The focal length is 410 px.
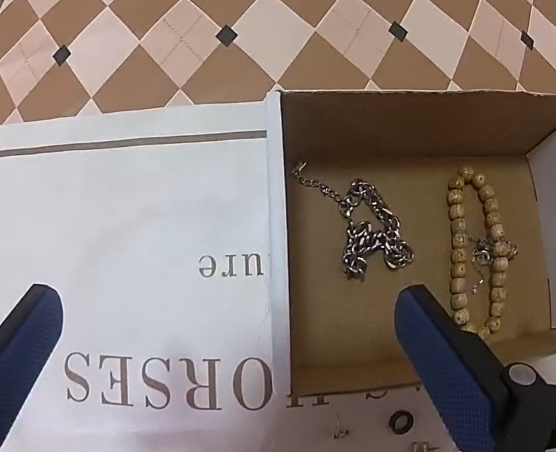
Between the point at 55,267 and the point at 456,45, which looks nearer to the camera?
the point at 55,267

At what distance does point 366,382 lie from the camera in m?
0.149

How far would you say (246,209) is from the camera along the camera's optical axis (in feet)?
0.741

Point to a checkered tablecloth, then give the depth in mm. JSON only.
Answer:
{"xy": [222, 18], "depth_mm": 257}

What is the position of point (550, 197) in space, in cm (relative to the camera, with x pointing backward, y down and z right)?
(-21.6, -1.1, 17.4)

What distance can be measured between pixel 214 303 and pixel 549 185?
0.215 m

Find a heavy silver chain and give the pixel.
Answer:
(374, 236)

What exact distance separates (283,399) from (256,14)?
247 mm

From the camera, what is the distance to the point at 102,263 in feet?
0.706

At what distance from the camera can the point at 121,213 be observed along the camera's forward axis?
22.2 centimetres

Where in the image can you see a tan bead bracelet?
(477, 250)

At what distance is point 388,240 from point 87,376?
0.599 feet

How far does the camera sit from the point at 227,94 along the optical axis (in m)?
0.242

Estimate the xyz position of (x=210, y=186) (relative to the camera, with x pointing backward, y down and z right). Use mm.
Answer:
(-228, -22, -38)

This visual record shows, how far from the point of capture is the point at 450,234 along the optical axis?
225 millimetres

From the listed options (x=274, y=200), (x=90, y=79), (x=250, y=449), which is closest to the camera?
(x=274, y=200)

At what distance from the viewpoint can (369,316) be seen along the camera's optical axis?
21.4 centimetres

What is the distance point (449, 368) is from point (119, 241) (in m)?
0.188

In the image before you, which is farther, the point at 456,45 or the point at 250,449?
the point at 456,45

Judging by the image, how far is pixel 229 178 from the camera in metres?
0.230
